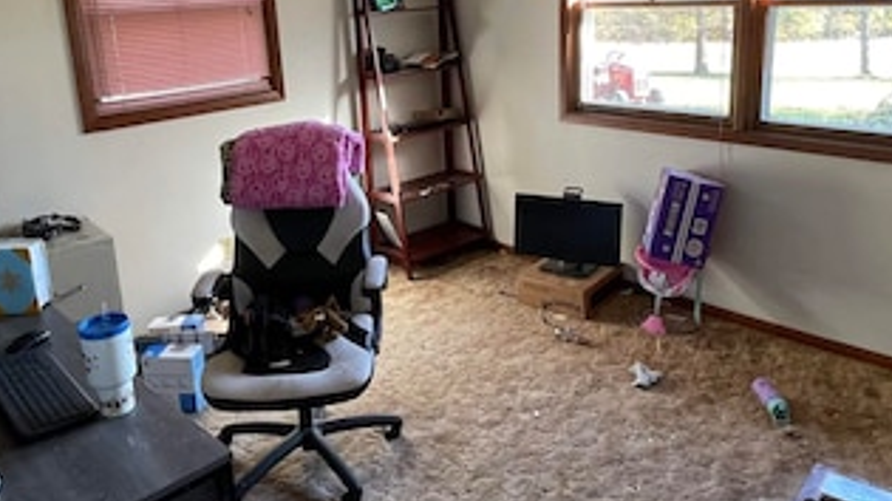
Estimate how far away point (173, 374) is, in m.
2.75
